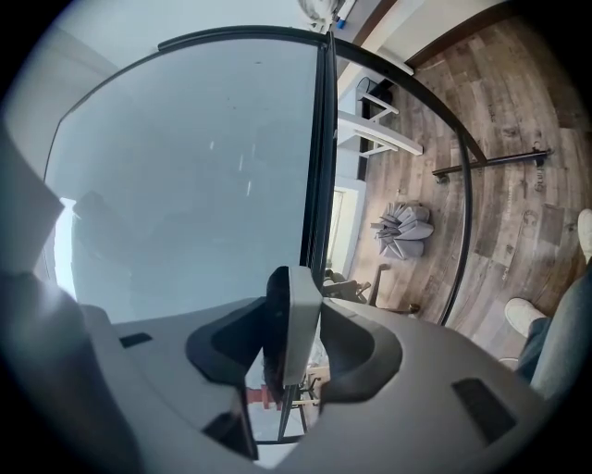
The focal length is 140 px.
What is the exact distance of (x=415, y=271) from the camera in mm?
749

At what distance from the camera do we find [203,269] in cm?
14.4

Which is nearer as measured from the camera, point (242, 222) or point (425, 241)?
point (242, 222)

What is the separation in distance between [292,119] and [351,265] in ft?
5.272

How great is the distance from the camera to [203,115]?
12.2 centimetres

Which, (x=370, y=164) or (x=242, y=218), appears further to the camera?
(x=370, y=164)

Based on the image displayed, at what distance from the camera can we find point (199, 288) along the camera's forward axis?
14.5 centimetres

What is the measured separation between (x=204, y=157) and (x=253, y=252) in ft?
0.402

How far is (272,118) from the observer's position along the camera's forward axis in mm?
136

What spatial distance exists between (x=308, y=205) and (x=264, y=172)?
0.060 meters

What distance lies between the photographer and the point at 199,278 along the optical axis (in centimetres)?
14.4

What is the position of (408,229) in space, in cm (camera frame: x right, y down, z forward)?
(62.4, -1.9, 67.3)

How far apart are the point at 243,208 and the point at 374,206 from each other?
1334mm

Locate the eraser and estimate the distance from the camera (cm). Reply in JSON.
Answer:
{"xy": [299, 305], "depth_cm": 8.6}

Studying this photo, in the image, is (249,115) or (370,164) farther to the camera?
(370,164)

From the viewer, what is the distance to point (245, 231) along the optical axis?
14.7 centimetres

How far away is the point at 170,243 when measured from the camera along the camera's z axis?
0.441ft

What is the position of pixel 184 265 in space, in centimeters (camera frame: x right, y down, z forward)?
(-13.8, 4.0, 14.0)
